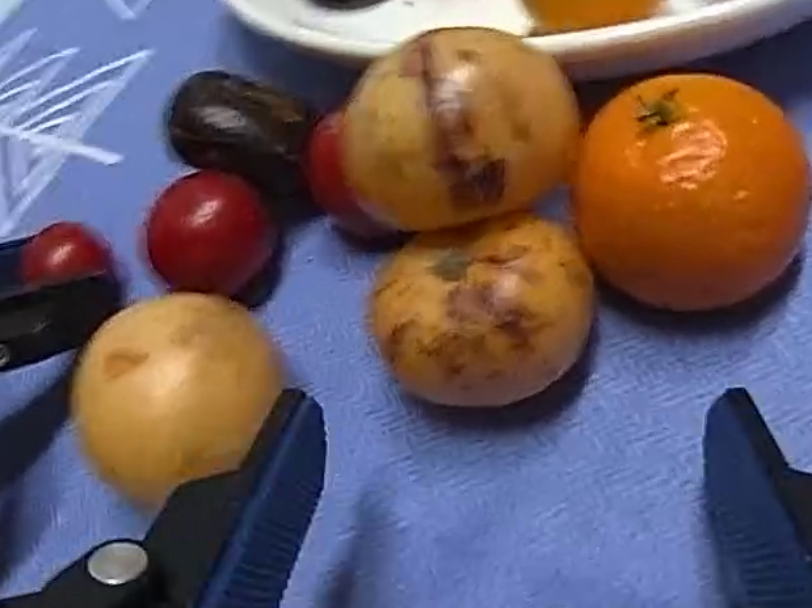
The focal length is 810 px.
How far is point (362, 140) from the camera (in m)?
0.139
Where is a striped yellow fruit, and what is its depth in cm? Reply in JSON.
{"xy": [482, 309], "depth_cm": 13.2}
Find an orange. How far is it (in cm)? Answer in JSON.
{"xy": [691, 191], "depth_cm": 13.3}
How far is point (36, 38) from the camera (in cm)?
31.7
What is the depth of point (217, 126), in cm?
18.1
